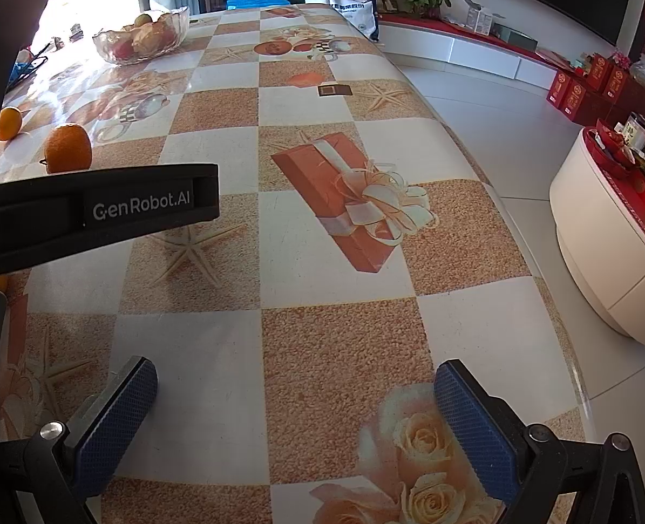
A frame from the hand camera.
Q1. Ranking point column 374, row 523 and point column 230, row 181 by distance from the camera, which comes out farther?
A1. Point column 230, row 181, I'd say.

Q2. How far does the camera sit from point column 245, row 507 in metres?
A2. I'd estimate 0.082 m.

Q3. Verify: point column 325, row 238 has smaller depth from the camera than point column 454, row 477. Answer yes or no.
A3. No.

Q4. how far away is point column 117, row 408 from the camera in this shot
Answer in metres.
A4. Estimated at 0.072 m.

Q5. If I'm looking through this camera, how far away is point column 354, row 108 in metres?
A5. 0.215 m or so.

Q6. How far does point column 354, row 108 sit from point column 117, row 408 in metres?
A6. Roughly 0.220 m in a straight line.

